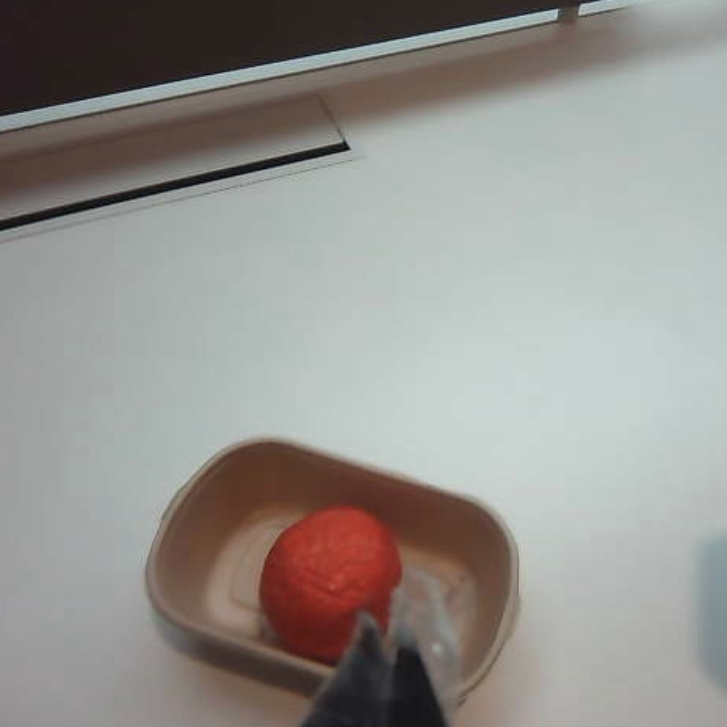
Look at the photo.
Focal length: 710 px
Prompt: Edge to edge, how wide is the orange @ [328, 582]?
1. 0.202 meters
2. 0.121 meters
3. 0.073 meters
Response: 3

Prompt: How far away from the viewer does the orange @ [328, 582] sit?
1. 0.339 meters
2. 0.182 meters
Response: 1

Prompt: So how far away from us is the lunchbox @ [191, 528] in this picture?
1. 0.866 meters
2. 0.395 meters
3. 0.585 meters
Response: 2

